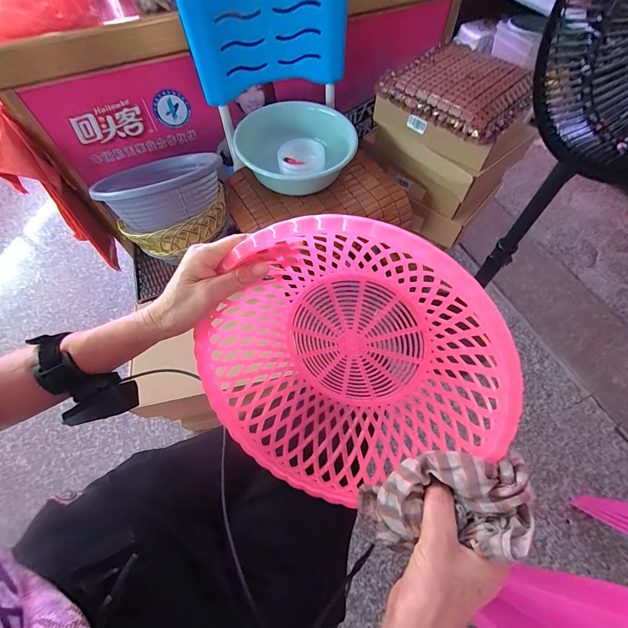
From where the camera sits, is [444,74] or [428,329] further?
[444,74]

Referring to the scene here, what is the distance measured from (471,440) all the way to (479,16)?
195.8cm

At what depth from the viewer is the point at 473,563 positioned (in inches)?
9.17

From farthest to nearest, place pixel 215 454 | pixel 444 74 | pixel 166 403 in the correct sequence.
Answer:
pixel 444 74 > pixel 166 403 > pixel 215 454

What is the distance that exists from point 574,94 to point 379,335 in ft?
1.039

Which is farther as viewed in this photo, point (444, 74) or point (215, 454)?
point (444, 74)

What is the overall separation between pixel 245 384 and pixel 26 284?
1.173 metres

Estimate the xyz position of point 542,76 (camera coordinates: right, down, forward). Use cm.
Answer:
(23.6, -24.5, 32.4)

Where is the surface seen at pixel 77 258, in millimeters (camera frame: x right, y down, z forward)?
(-872, -207, 1160)

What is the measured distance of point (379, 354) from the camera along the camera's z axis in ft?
1.211

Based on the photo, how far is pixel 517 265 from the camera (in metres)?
1.067

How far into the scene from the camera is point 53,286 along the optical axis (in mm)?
1106

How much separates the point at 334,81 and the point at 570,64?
2.054 ft

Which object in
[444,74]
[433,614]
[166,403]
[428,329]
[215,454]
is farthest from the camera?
[444,74]

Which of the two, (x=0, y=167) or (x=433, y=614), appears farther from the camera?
(x=0, y=167)

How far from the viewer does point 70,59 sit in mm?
604

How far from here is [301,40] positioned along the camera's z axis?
717 mm

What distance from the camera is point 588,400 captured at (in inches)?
34.56

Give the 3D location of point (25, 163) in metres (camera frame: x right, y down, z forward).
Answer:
(-0.629, -0.329, 0.685)

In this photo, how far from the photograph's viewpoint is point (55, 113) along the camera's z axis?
67.5cm

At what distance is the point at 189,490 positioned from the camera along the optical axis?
0.359 meters

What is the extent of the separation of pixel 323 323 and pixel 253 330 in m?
0.086

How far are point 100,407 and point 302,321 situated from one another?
23.3 centimetres
